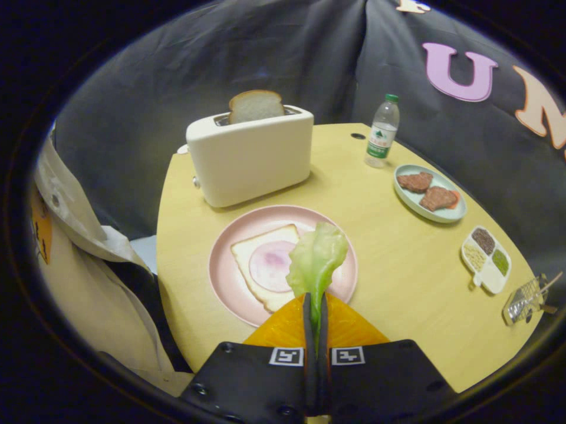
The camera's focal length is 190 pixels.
Input: Measure how far the spot at pixel (390, 306) and the spot at pixel (419, 190) are from each other. Measure in inches. Reply in plain English.
Output: Around 12.5 in.
Input: What distance separates the spot at pixel (355, 176) from the camera? Measure in inches. Reply in plain English.
Output: Close to 17.4 in.
Input: Estimate the real-world distance between the spot at pixel (216, 157) and the spot at pixel (355, 176). Measure in inches. Reply in plain English.
Output: Somewhere around 12.7 in.
Input: Okay, the spot at pixel (286, 92) versus the spot at pixel (392, 146): which one's closer to the camera? Reply in plain English.
Output: That would be the spot at pixel (392, 146).
